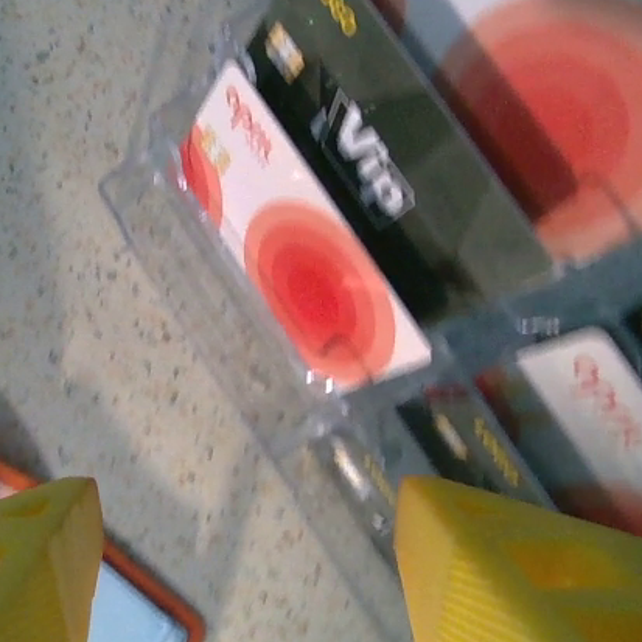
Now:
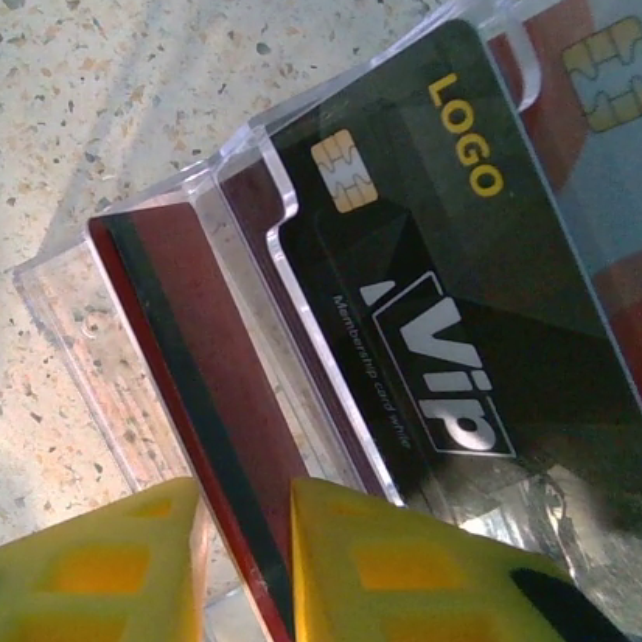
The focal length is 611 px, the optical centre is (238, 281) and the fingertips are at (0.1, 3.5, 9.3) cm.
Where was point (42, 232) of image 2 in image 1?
[82, 201]
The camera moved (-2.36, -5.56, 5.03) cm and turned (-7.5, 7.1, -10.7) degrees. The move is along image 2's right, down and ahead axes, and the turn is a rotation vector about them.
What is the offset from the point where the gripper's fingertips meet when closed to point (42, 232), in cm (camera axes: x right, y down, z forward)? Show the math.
Match in image 1: (82, 201)
Lens distortion: small
With the camera's turn undone = (82, 201) rotated by (7.5, -7.1, 10.7) degrees = (19, 76)
Shift in y = 76 - 232 = -156 px
Pixels from centre = 76 - 281 = -205 px
Depth = (focal length * move down - pixels from centre * move ahead) / shift = (611 * (-5.56) - (-205) * 5.03) / (-156) = (-3397.16 - (-1031.15)) / (-156) = -2366.01 / (-156) = 15.2 cm
Right of the camera = (x - centre x) * depth / focal length = (42 - 238) * 15.2 / 611 = -4.9 cm
Down from the camera = (y - centre y) * depth / focal length = (232 - 281) * 15.2 / 611 = -1.2 cm
Offset = (right, down, depth) - fingertips = (-4.9, -1.2, 15.2) - (0.1, 3.5, 9.3) = (-5.0, -4.7, 5.9) cm
Between the fingers? no
